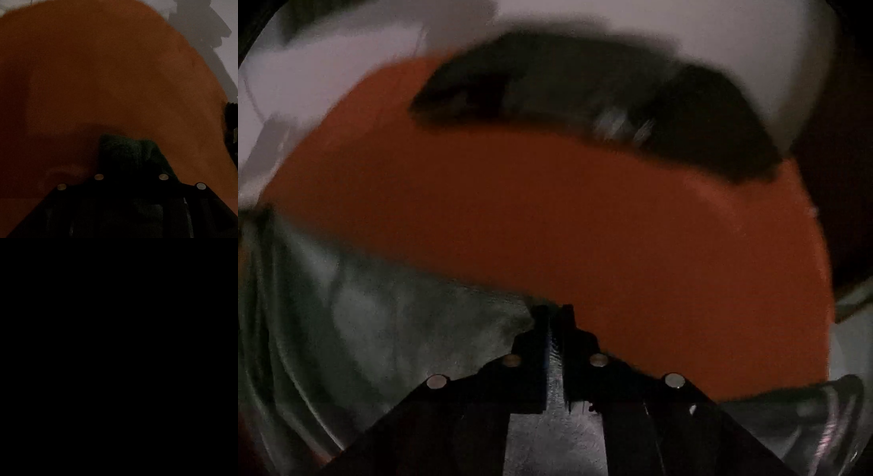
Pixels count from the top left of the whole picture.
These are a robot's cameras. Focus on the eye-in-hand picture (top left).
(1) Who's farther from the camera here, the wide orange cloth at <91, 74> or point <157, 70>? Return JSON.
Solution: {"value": "point <157, 70>"}
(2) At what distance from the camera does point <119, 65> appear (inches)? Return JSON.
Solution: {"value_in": 9.4}
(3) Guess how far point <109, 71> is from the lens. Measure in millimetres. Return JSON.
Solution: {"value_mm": 221}
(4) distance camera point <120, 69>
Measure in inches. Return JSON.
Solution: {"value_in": 9.2}
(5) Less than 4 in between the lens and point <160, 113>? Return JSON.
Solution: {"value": false}
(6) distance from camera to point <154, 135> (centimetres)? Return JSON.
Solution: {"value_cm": 21.0}
